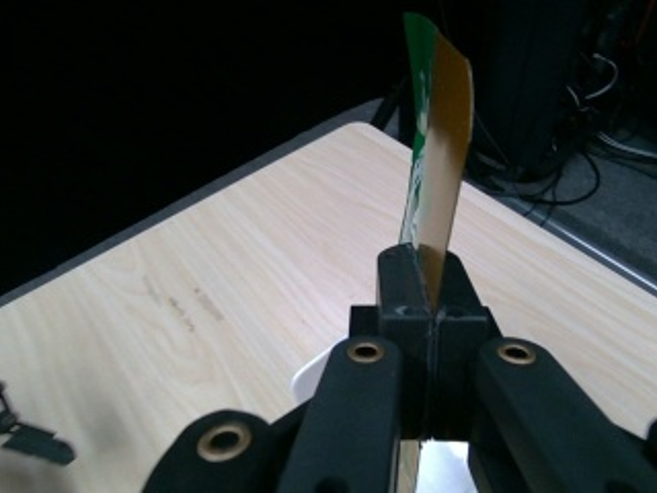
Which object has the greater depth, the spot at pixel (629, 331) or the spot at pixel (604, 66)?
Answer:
spot at pixel (604, 66)
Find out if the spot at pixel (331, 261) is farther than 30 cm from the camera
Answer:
Yep
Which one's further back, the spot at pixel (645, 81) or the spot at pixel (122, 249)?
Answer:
spot at pixel (645, 81)
